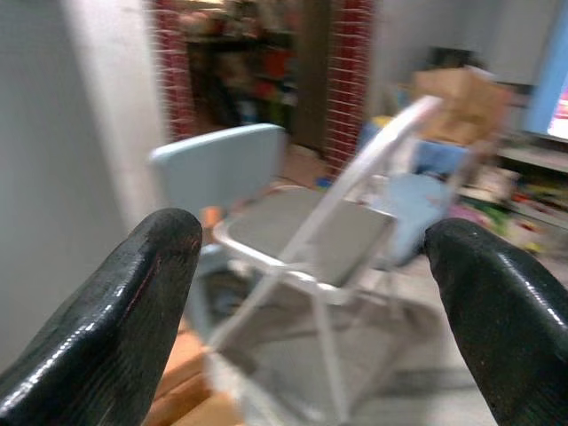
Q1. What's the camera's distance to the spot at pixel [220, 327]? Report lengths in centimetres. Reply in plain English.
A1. Around 110.2 cm.

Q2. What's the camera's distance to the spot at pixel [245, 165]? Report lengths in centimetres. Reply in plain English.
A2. Around 93.0 cm.

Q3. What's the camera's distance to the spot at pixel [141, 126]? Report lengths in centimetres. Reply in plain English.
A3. Around 92.7 cm.

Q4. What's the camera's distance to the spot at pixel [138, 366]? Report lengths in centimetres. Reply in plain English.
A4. Around 6.7 cm.

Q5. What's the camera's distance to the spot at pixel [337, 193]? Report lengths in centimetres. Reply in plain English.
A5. Around 60.3 cm.

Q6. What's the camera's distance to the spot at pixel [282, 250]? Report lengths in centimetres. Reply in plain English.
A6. Around 80.3 cm.

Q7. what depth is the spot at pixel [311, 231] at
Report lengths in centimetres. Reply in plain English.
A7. Somewhere near 65.9 cm.

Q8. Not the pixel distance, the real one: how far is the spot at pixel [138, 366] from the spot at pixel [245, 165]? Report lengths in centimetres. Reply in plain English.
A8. Looks like 87.7 cm.

